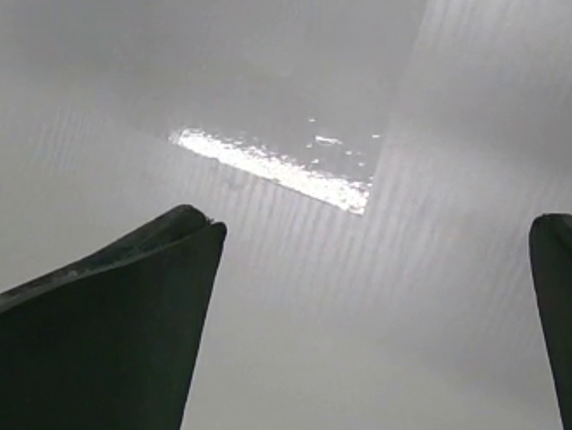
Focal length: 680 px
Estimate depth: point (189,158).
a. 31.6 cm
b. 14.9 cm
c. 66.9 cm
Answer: a.
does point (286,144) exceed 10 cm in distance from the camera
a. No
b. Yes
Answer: b.
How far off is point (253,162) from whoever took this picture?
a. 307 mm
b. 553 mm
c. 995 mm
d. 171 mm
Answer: a.
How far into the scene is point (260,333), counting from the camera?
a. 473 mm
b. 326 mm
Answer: b.
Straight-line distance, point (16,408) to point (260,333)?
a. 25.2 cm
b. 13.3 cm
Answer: a.
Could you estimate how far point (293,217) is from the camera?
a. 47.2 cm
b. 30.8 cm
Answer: b.
